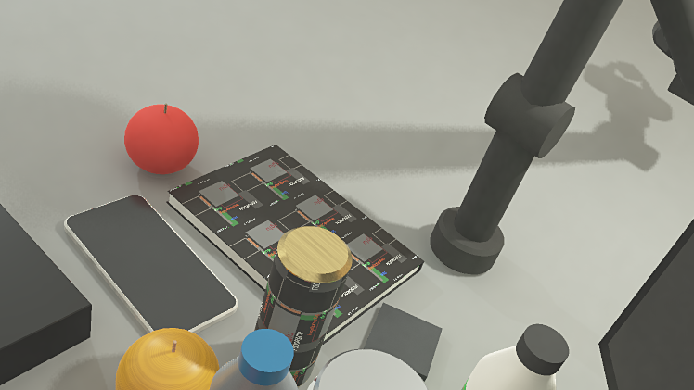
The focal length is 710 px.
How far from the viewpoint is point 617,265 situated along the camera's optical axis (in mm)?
783

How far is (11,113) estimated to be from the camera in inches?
28.34

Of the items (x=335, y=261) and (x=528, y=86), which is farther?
(x=528, y=86)

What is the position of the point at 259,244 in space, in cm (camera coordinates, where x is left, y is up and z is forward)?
(8.0, -4.5, 64.8)

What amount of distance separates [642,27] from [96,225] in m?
1.159

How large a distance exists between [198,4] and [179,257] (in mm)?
490

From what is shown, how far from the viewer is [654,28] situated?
0.962m

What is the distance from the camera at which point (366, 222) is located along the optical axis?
0.708m

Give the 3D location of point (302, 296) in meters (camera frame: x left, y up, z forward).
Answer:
(0.030, -0.069, 0.482)

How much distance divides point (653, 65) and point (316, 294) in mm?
1001

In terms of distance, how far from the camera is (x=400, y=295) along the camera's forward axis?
664mm

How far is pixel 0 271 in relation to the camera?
52.6cm

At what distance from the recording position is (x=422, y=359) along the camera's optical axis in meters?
0.605

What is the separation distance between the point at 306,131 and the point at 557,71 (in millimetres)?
332

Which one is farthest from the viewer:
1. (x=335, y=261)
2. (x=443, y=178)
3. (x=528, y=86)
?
(x=443, y=178)

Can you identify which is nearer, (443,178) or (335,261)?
(335,261)

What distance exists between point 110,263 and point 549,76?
0.397 m

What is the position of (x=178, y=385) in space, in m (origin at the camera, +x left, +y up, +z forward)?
(0.110, -0.125, 0.471)

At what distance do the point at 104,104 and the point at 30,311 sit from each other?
12.60 inches

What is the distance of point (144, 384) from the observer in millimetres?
469

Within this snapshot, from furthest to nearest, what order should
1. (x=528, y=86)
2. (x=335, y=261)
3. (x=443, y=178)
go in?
1. (x=443, y=178)
2. (x=528, y=86)
3. (x=335, y=261)

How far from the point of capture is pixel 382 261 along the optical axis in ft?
2.203
